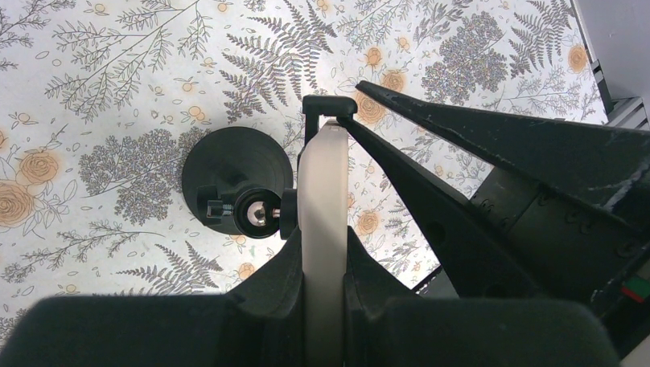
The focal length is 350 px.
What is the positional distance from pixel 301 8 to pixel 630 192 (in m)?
0.366

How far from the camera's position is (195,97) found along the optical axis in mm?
348

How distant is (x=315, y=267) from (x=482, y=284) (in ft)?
0.174

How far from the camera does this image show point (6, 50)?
0.968 ft

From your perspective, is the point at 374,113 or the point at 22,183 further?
the point at 374,113

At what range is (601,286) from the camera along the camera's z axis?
0.272ft

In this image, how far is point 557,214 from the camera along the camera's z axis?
106mm

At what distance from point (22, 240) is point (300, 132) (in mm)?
276

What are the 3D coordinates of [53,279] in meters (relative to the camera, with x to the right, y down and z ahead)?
(-0.251, 0.089, 0.319)

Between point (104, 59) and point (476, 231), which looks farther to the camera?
point (104, 59)

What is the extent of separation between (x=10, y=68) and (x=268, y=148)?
227 millimetres

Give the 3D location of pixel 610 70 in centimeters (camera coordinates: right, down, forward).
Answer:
(48.8, -19.4, 57.8)

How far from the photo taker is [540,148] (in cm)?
10.2

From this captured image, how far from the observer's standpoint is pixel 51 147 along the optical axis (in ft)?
1.019

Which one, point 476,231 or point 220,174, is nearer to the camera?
point 476,231

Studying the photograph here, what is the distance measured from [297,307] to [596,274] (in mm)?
76

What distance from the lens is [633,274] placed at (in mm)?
81

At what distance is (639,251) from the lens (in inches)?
3.13

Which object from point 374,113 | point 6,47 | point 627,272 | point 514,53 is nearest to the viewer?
point 627,272

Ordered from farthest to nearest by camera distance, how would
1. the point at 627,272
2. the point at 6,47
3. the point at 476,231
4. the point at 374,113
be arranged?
1. the point at 374,113
2. the point at 6,47
3. the point at 476,231
4. the point at 627,272

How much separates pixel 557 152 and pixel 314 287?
79mm

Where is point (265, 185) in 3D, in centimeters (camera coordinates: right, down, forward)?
(-6.2, 0.2, 36.2)

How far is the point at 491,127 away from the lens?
0.117 metres
